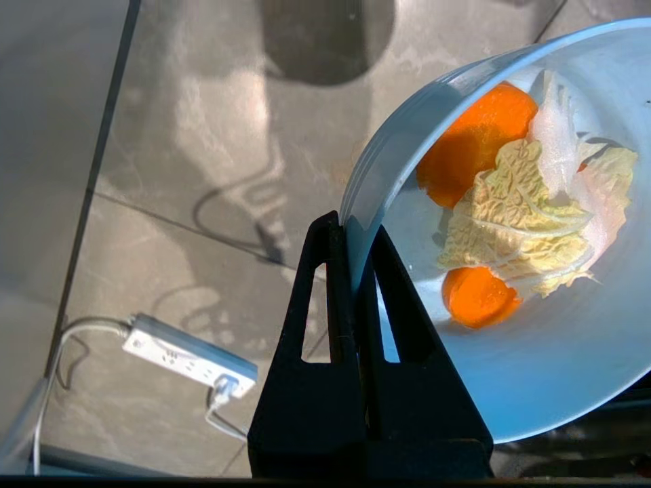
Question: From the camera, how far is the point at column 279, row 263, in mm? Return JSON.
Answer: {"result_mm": 609}

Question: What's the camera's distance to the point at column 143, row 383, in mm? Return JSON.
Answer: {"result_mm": 736}

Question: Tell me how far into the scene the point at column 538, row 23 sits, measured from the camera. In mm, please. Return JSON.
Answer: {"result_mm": 458}

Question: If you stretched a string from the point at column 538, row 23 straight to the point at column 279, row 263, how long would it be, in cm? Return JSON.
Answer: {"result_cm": 40.6}

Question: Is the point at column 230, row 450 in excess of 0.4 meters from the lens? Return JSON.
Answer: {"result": true}

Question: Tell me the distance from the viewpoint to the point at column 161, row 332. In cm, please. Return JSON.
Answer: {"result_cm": 64.6}

